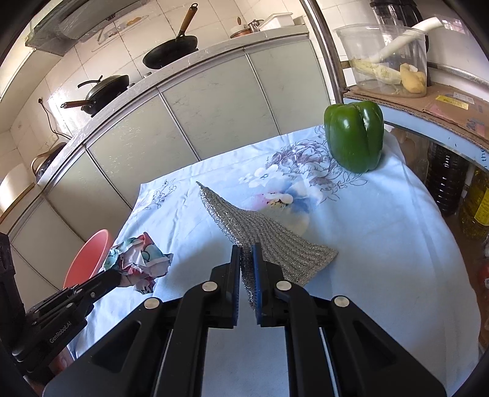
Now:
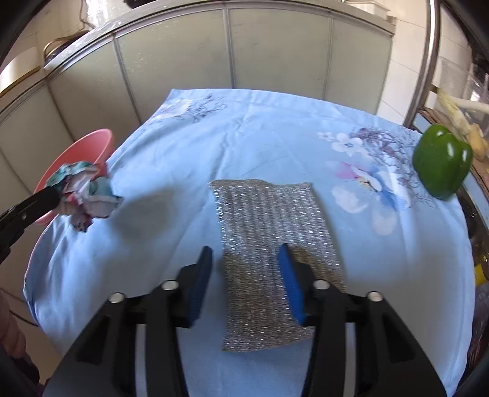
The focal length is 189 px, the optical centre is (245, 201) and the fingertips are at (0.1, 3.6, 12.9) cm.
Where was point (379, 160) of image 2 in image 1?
[293, 174]
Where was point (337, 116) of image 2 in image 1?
[255, 154]
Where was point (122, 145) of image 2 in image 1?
[116, 240]
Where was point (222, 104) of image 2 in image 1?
[173, 186]
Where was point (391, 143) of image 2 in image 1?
[305, 150]
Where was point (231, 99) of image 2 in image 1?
[178, 180]
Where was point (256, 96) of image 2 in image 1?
[194, 169]
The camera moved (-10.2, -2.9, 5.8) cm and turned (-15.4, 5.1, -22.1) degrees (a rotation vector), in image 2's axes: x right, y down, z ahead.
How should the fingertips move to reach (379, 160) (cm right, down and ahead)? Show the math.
Match in image 1: (293, 174)
Lens distortion: too large to triangulate
Estimated depth: about 19.2 cm
Right of the camera: about 17.1 cm
Down from the camera: about -5.3 cm
From the fingertips = (right, down, depth) - fingertips = (17.1, -5.3, 19.2) - (0.1, 3.6, 12.9) = (17.0, -8.9, 6.3) cm
If I closed now, would that point be between the fingertips? no
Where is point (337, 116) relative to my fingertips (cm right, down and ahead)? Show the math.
Match in image 1: (255, 154)
Lens distortion: too large to triangulate
Estimated depth: about 23.8 cm
Right of the camera: about 13.8 cm
Down from the camera: about -12.9 cm
From the fingertips = (right, down, depth) - fingertips = (13.8, -12.9, 23.8) - (0.1, 3.6, 12.9) = (13.7, -16.5, 10.9) cm
If I closed now, would that point be between the fingertips? no
